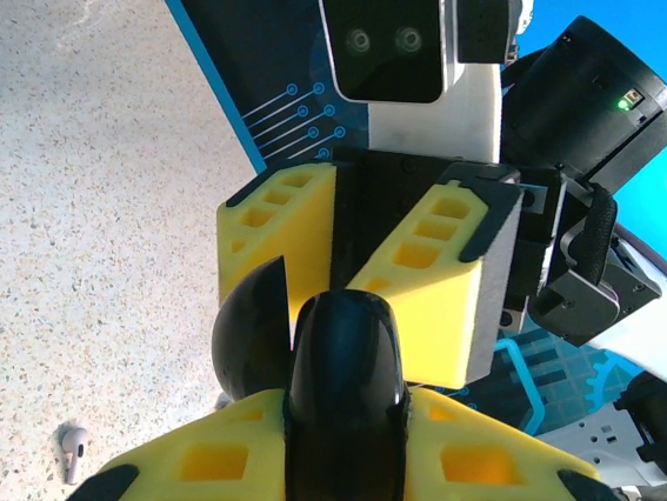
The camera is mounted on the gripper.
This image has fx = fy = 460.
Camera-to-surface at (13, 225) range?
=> Roughly 31.9 cm
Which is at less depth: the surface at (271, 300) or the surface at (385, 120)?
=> The surface at (271, 300)
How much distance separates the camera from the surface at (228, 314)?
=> Roughly 10.4 cm
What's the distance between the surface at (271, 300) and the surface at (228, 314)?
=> Roughly 1.1 cm
